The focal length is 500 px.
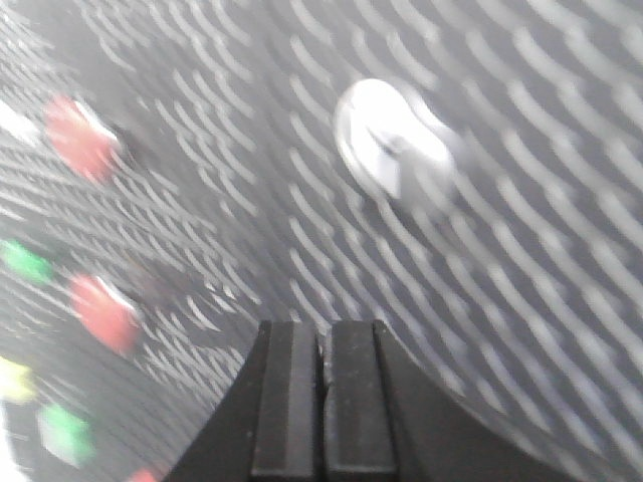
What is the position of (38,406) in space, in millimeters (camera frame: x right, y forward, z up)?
(-297, 529, -190)

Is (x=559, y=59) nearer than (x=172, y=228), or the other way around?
(x=559, y=59)

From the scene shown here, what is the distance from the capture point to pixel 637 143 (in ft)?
0.509

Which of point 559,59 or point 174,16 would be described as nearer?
point 559,59

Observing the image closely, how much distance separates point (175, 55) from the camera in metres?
0.271

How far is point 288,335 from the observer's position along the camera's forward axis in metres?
0.102

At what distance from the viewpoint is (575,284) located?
0.172 m

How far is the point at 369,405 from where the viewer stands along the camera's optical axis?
83 mm

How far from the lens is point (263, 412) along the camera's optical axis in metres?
0.079

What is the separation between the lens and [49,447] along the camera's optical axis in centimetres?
53.1

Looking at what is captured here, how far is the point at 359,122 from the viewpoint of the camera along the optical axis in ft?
0.687

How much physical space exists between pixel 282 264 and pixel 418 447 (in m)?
0.188

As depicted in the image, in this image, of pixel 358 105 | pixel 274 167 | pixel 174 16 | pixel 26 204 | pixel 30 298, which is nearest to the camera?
pixel 358 105

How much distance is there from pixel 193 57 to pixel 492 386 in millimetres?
214

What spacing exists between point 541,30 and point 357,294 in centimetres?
12.7

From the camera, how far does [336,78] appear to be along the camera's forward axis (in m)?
0.212

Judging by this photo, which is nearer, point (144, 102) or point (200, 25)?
point (200, 25)

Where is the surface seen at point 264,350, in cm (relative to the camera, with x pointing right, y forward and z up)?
(-1.1, 9.7, -2.4)

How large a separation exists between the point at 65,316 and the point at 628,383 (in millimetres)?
418

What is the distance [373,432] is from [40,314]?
48.0 cm

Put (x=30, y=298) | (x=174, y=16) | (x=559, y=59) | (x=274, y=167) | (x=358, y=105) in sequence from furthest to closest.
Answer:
(x=30, y=298), (x=174, y=16), (x=274, y=167), (x=358, y=105), (x=559, y=59)

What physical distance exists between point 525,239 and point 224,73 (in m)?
0.164

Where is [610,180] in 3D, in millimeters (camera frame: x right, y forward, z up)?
(93, 161, 15)
